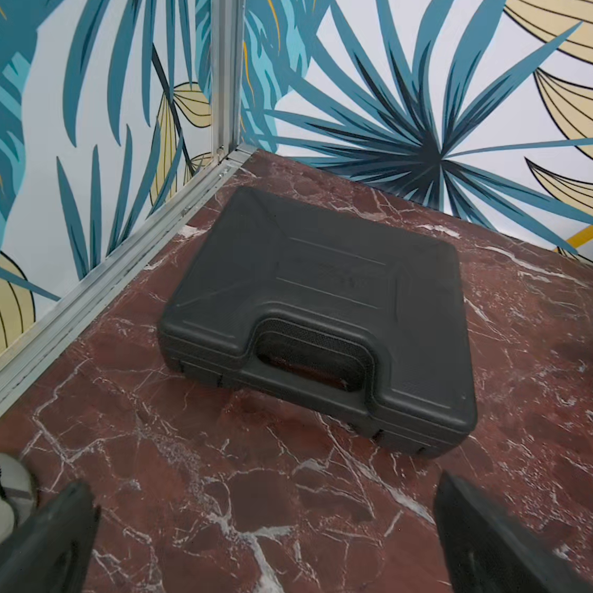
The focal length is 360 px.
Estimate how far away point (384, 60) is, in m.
0.438
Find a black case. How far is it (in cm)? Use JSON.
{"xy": [314, 310], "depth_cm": 27.1}
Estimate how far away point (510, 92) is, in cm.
40.6
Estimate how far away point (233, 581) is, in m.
0.216
